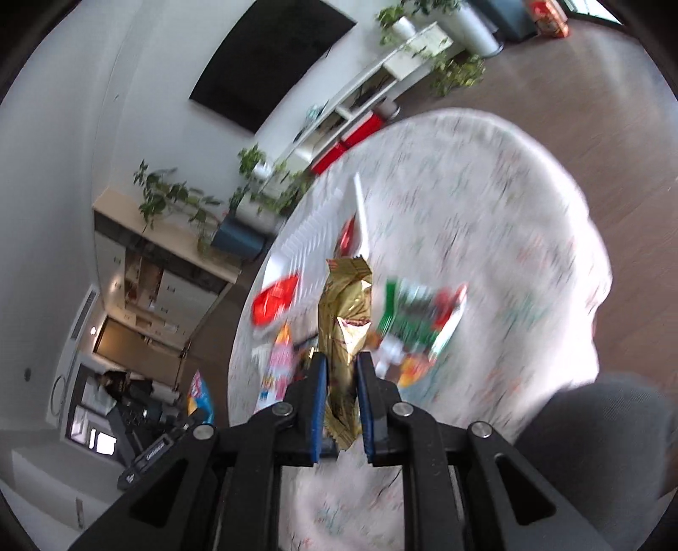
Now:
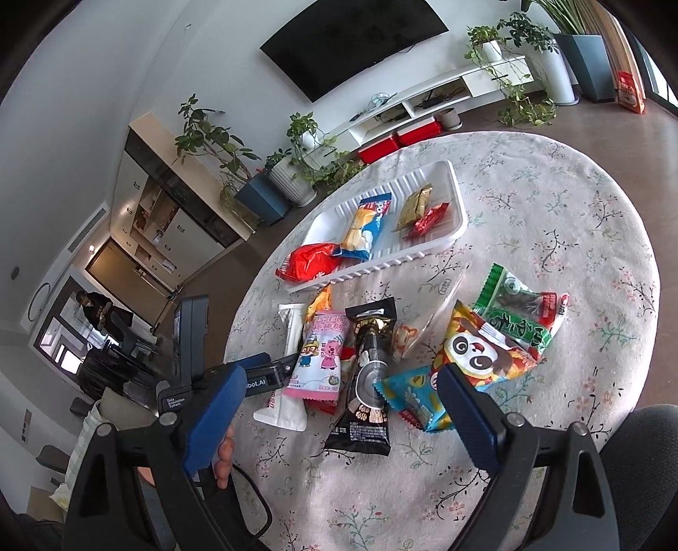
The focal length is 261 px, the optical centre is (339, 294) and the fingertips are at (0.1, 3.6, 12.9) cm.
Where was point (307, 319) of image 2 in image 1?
[269, 358]
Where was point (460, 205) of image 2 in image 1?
[361, 222]
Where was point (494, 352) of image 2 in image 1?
[388, 363]
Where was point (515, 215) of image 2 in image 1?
[420, 211]
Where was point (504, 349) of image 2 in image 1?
[400, 357]
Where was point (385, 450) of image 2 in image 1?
[336, 456]
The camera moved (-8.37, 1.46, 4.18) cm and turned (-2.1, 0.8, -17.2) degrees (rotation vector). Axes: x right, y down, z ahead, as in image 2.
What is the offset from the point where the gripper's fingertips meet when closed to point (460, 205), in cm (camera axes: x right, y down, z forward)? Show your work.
Match in image 1: (361, 222)
Lens distortion: too large to triangulate
Depth: about 25.2 cm
Right of the camera: about 13.3 cm
Down from the camera: about -9.7 cm
Offset = (right, down, depth) - fingertips = (13.3, -9.7, 25.2) - (0.1, 3.6, 12.9) = (13.2, -13.3, 12.3) cm
Between the fingers? no
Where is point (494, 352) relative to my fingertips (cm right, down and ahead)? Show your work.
Match in image 1: (388, 363)
Lens distortion: too large to triangulate
Depth: about 14.3 cm
Right of the camera: about 9.9 cm
Down from the camera: about 3.7 cm
Offset = (right, down, depth) - fingertips = (9.9, 3.7, 14.3) - (0.1, 3.6, 12.9) = (9.8, 0.1, 1.4) cm
Between the fingers? no
